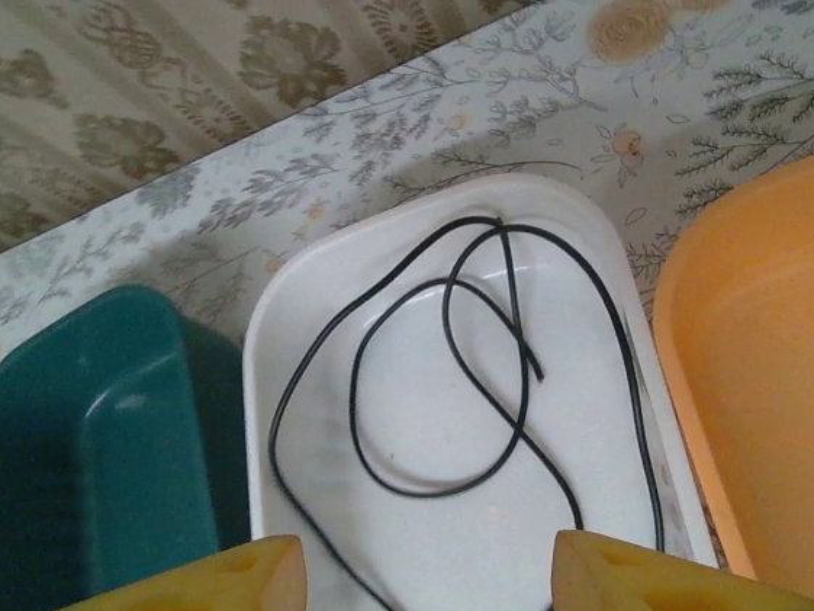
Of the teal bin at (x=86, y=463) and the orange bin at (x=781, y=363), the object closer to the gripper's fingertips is the orange bin.
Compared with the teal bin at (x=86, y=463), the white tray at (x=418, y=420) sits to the right in the photo.
